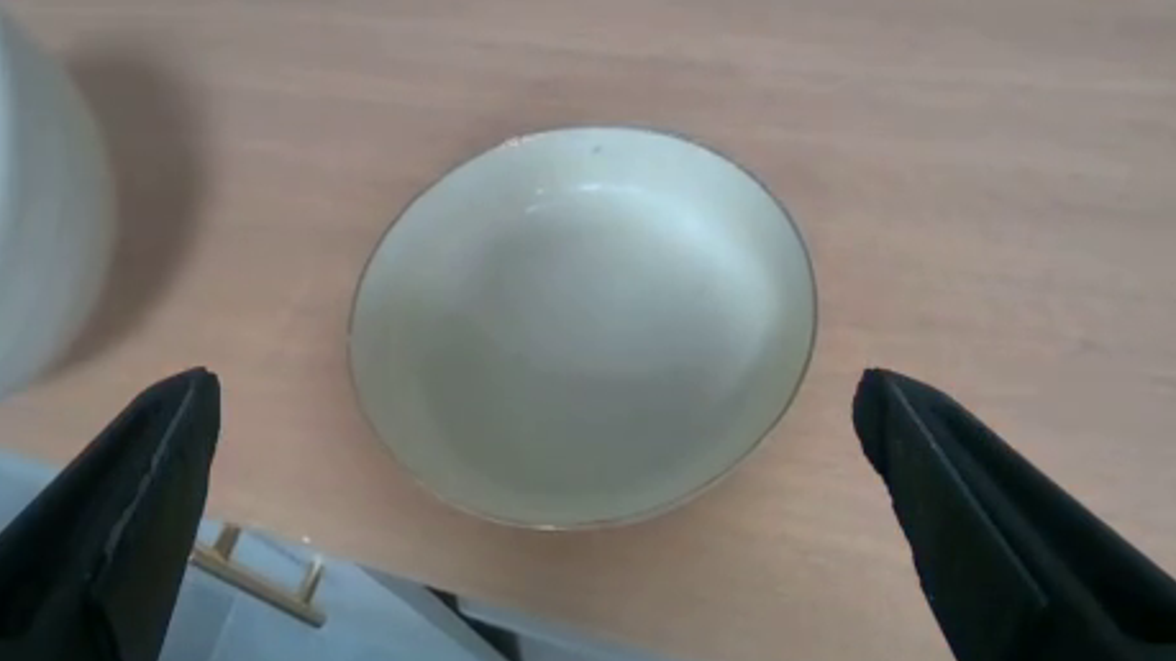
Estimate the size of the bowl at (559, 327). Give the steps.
Real size ≈ 14.2 cm
Endpoints: (352, 327), (813, 327)
Apparent size = 813 - 352 = 461 px
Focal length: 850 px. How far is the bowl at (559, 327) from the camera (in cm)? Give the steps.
Distance = focal length · real size / apparent size = 850 · 14.2 / 461 = 26.2 cm
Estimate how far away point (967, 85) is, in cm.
28.7
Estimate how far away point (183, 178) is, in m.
0.331
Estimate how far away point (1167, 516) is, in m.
0.212
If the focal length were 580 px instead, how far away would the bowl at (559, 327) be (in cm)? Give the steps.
Distance = focal length · real size / apparent size = 580 · 14.2 / 461 = 17.9 cm
